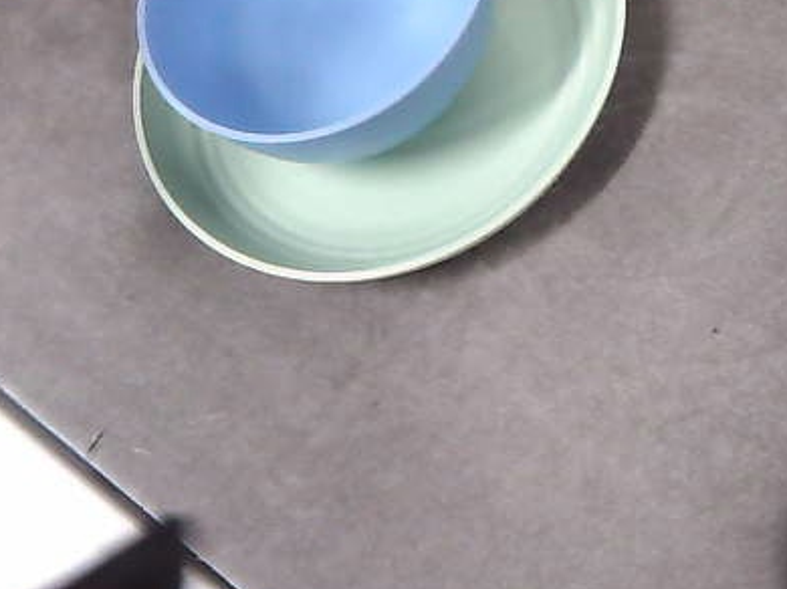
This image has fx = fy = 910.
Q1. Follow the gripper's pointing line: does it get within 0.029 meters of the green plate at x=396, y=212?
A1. no

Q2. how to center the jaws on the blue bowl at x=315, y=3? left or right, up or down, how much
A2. 0.073 meters to the left, 0.059 meters up

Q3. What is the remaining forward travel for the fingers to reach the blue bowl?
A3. 0.301 meters

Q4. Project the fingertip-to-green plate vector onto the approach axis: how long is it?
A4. 0.239 meters

